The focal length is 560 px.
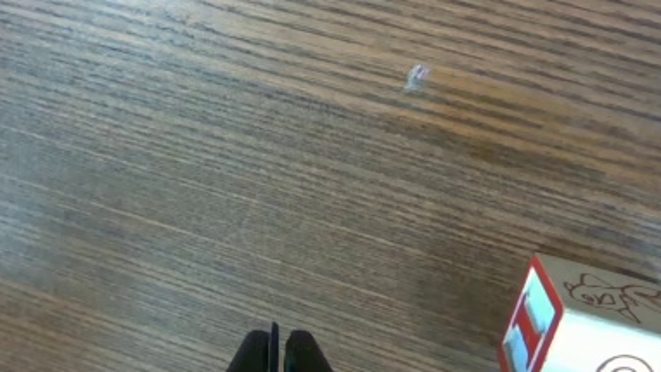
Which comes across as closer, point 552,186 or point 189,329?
point 552,186

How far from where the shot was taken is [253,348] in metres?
0.09

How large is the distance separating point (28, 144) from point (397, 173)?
0.10 m

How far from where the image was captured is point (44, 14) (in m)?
0.14

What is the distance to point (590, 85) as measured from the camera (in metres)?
0.13

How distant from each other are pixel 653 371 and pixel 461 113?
0.06 meters

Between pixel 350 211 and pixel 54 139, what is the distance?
8.6cm

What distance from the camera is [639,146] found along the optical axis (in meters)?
0.13

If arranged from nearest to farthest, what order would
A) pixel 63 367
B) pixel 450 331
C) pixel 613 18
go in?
1. pixel 613 18
2. pixel 450 331
3. pixel 63 367

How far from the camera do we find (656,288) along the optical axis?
0.447 ft

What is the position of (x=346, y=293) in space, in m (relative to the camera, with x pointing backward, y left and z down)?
(-0.153, -0.004, 0.028)

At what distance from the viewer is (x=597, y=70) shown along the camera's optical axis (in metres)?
0.13

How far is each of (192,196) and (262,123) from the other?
29 mm

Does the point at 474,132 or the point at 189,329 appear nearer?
the point at 474,132

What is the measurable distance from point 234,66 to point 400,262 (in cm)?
6.6

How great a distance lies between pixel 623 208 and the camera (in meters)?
0.14

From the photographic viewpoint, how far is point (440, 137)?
0.14 meters

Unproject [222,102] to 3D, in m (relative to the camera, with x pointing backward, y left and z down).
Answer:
(-0.143, 0.028, -0.022)

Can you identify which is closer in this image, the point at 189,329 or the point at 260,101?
the point at 260,101

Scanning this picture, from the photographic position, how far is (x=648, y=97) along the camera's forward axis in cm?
12.9

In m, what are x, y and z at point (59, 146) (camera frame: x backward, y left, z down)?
(-0.153, 0.077, -0.011)

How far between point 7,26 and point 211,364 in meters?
0.11

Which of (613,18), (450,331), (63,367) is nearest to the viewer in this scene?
(613,18)
